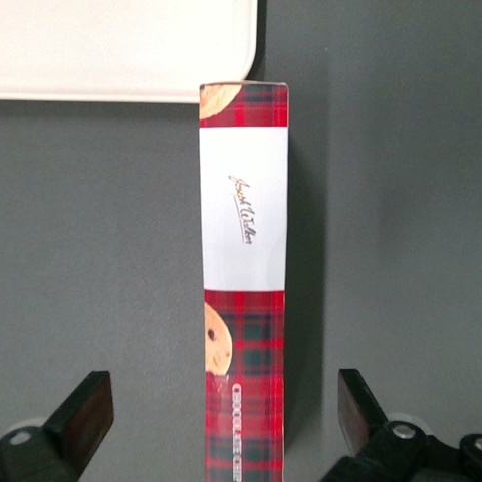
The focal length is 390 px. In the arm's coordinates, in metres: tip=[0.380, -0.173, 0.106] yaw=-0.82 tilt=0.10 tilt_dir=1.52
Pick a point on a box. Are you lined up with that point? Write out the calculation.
Box: at (243, 271)
Spot straight below the gripper: (226, 357)
Error right in the image ~ 0.009 m
Error up in the image ~ 0.040 m
Image right, in the arm's axes = (cos(yaw), sin(yaw)) = (cos(-0.82), sin(-0.82)) = (0.682, -0.731)
Image up, in the arm's axes = (-sin(yaw), cos(yaw)) = (0.731, 0.682)
Move = error right * image right + error up * image up = 0.009 * (0.682, -0.731) + 0.040 * (0.731, 0.682) = (0.035, 0.021) m
Target = tip + move = (0.380, -0.173) + (0.035, 0.021) = (0.415, -0.152) m
Length of the move = sqrt(0.035**2 + 0.021**2) = 0.041 m
Lined up (within 0.02 m)? 0.041 >= 0.02, so no
